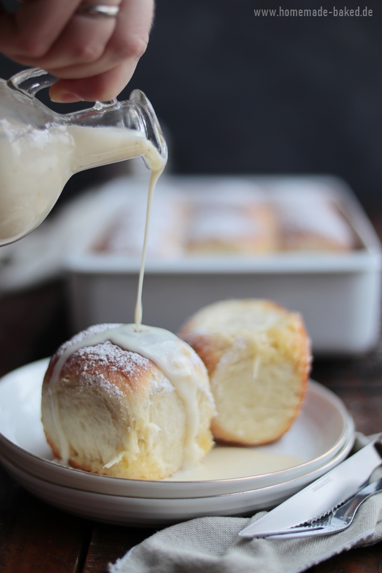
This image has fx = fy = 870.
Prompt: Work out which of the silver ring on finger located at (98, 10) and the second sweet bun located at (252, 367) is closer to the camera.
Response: The closer one is the silver ring on finger.

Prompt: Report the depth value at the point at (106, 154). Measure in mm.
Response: That's 413 millimeters.

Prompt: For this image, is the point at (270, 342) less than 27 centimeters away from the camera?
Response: No.

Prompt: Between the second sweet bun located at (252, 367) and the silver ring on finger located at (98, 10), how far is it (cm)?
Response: My estimate is 20.7 centimeters.

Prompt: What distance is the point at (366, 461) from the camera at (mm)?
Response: Approximately 444 millimeters.

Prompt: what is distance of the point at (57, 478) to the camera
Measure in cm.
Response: It's roughly 40.6 centimeters from the lens.

